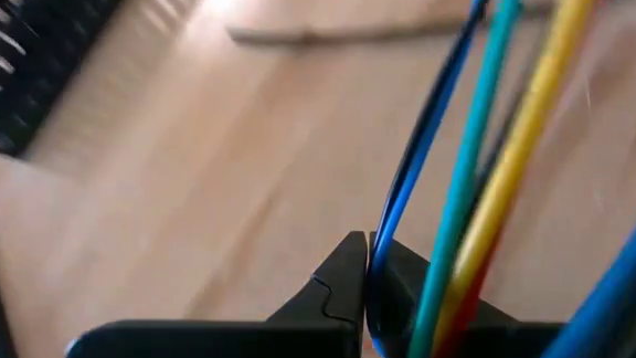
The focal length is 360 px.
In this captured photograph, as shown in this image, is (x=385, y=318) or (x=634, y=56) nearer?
(x=385, y=318)

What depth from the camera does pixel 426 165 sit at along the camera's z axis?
148 mm

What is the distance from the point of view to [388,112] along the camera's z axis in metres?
0.16

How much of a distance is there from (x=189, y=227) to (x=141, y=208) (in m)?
0.03

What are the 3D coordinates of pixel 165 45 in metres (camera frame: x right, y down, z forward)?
(-0.096, -0.083, 0.228)

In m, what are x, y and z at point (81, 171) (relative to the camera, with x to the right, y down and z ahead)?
(-0.142, -0.004, 0.218)

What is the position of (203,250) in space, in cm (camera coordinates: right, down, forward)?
(-5.4, 3.4, 17.1)

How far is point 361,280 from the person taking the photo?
0.240 feet

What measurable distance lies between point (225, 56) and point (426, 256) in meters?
0.15

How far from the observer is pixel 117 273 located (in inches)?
7.27

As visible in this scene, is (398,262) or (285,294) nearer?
(398,262)

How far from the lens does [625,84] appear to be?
13.1 cm

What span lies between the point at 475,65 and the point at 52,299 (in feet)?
0.80

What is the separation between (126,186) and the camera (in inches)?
7.92

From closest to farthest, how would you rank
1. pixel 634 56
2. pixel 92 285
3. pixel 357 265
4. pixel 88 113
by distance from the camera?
pixel 357 265 → pixel 634 56 → pixel 92 285 → pixel 88 113

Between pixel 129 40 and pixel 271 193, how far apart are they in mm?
161

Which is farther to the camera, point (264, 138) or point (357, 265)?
point (264, 138)

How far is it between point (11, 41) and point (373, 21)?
21.7 centimetres

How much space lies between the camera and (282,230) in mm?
161

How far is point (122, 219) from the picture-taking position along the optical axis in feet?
0.64

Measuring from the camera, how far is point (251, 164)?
178 millimetres

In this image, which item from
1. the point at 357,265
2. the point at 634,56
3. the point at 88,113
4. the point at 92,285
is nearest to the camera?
the point at 357,265

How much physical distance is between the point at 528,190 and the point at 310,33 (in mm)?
130
